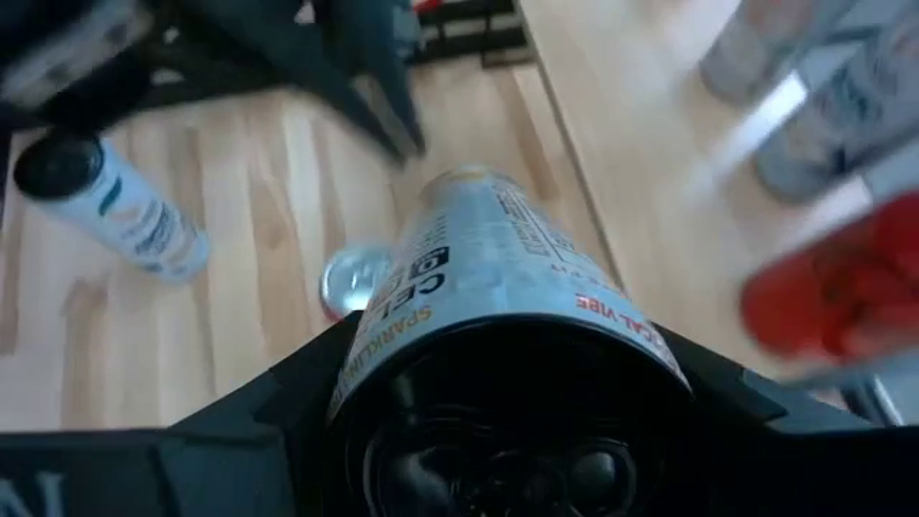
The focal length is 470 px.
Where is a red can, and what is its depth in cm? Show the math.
Position in the image: (830, 300)
Edges: (821, 239), (882, 353)
Apparent size = sqrt((882 - 821)**2 + (353 - 239)**2) = 129 px
Actual size ~ 6.1 cm
Distance from the camera = focal length * actual size / apparent size = 470 * 6.1 / 129 = 22.2 cm
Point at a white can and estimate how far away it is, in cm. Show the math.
Position in the image: (856, 121)
Edges: (828, 82), (890, 150)
Apparent size = sqrt((890 - 828)**2 + (150 - 82)**2) = 92 px
Actual size ~ 4.9 cm
Distance from the camera = focal length * actual size / apparent size = 470 * 4.9 / 92 = 25.0 cm
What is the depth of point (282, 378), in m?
0.071
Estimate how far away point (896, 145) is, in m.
0.247
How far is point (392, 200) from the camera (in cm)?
47.1
